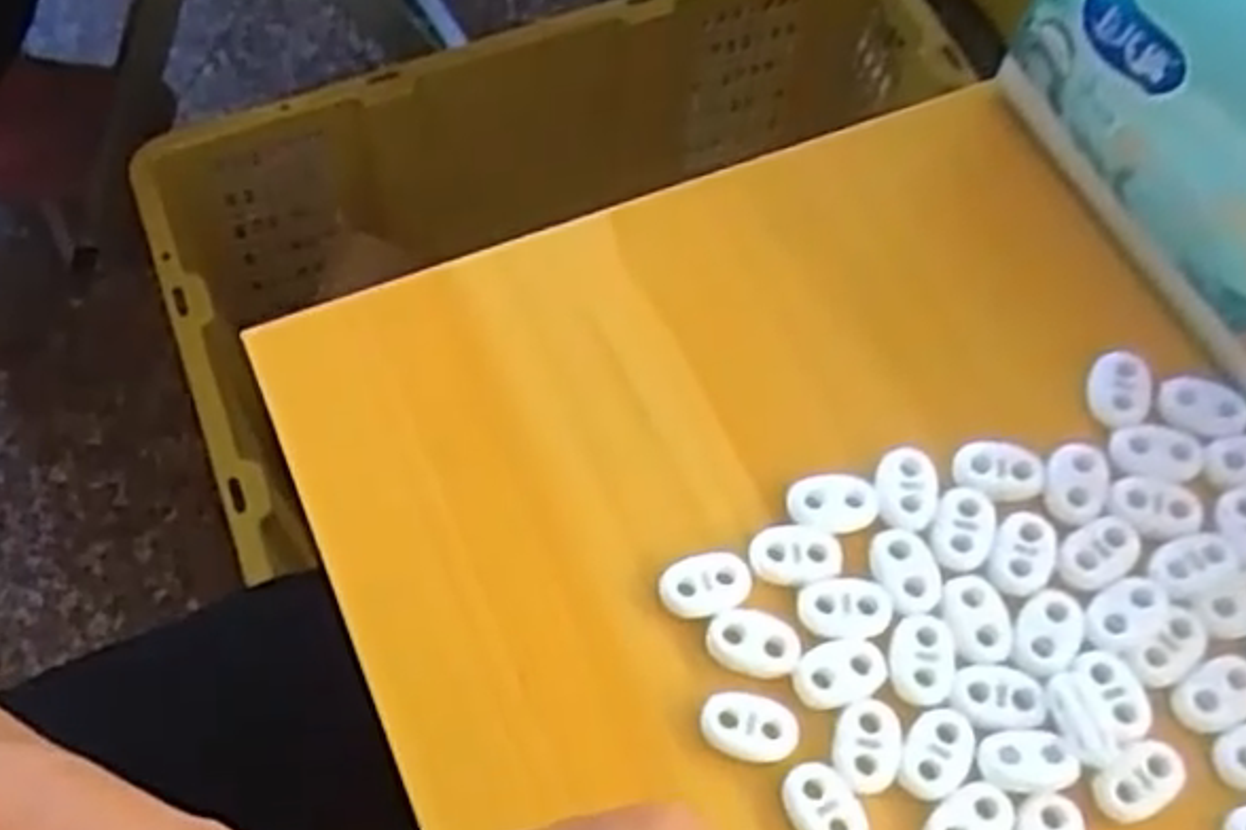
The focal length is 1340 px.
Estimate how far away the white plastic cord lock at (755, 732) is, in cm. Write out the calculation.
Edges: (699, 727), (800, 727)
True span ~ 2.4 cm
Span in the image = 800 - 699 = 101 px
Depth = focal length * true span / span in the image = 1340 * 2.4 / 101 = 31.8 cm
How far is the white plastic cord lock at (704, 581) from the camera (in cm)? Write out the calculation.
Edges: (657, 585), (753, 585)
True span ~ 2.4 cm
Span in the image = 753 - 657 = 96 px
Depth = focal length * true span / span in the image = 1340 * 2.4 / 96 = 33.5 cm
